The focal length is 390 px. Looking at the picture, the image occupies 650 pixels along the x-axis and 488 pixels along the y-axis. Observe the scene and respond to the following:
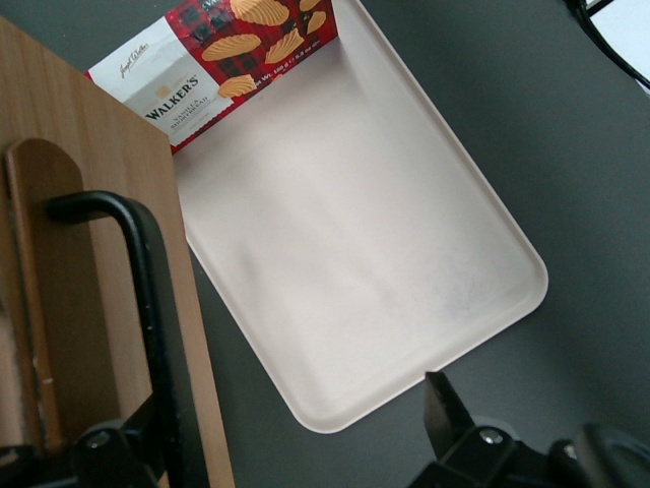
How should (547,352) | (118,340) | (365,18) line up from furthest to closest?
(365,18)
(547,352)
(118,340)

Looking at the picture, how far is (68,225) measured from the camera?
0.135 m

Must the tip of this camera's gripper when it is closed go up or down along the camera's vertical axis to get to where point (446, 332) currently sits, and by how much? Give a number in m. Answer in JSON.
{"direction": "down", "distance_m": 0.029}

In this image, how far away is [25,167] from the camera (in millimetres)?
124

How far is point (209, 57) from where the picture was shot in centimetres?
31.2

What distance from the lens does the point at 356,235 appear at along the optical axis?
0.374 m

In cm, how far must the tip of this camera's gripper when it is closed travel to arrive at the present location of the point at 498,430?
7.8

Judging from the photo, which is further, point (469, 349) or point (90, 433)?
point (469, 349)

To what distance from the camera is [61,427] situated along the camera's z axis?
113 millimetres

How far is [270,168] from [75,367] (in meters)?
0.286

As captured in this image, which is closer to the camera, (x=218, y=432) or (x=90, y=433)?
(x=90, y=433)

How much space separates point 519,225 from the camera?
359 millimetres

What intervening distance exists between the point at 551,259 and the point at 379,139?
0.194m

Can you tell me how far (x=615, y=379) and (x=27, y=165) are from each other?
0.441 m

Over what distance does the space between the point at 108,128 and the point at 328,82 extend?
0.248 m

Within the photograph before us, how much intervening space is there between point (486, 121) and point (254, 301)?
0.280m

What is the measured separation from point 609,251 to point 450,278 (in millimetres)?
143

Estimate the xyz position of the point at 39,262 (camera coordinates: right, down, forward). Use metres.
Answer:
(-0.090, 0.006, 0.119)

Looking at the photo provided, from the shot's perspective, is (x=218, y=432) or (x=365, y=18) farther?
(x=365, y=18)

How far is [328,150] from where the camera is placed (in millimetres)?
380

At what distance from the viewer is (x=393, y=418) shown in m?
0.367

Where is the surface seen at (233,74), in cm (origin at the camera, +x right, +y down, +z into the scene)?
(-8.6, -15.1, 34.6)

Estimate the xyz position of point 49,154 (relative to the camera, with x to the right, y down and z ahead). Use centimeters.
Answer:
(-9.8, -3.2, 13.5)

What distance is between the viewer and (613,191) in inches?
13.80

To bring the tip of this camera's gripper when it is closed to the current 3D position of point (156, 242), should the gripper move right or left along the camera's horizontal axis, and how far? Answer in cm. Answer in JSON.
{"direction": "left", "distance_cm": 4.5}

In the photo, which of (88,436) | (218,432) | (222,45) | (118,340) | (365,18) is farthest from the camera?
(365,18)

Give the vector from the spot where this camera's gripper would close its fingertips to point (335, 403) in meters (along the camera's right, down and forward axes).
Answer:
(0.015, 0.098, 0.217)
